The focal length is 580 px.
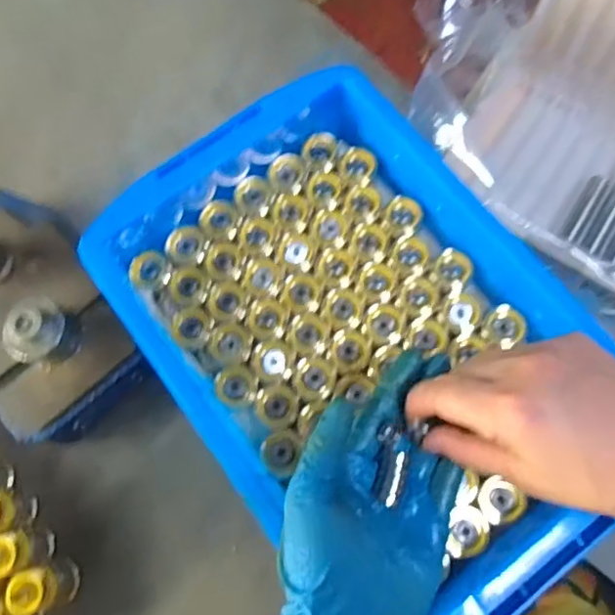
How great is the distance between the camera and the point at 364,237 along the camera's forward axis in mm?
430

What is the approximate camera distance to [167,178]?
1.369 feet

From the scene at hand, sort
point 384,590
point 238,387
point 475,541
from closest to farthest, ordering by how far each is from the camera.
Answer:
point 384,590 → point 475,541 → point 238,387

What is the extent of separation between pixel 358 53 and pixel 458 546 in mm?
442

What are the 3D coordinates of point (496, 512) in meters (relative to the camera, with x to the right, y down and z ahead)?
(0.123, 0.134, 0.379)

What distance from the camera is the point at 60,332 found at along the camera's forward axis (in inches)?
16.52

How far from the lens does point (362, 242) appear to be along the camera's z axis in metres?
0.433

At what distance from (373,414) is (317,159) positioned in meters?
0.226

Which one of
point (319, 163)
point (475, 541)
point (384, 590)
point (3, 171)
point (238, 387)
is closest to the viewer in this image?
point (384, 590)

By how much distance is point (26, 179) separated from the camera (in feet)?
1.690

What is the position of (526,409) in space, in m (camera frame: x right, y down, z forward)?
(0.093, 0.043, 0.244)

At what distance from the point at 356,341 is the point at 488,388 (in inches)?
6.42

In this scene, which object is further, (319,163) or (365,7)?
(365,7)

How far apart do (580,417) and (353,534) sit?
0.117 metres

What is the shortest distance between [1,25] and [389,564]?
61.6 centimetres

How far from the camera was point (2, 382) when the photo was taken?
1.428ft

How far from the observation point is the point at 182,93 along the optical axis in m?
0.549

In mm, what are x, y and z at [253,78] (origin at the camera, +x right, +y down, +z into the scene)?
(-51, -219, 544)

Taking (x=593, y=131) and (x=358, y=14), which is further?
(x=358, y=14)

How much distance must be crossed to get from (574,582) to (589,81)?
0.422m

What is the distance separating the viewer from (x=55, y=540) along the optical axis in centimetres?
45.2

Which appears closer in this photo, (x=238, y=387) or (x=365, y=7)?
(x=238, y=387)

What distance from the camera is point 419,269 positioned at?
1.459 feet
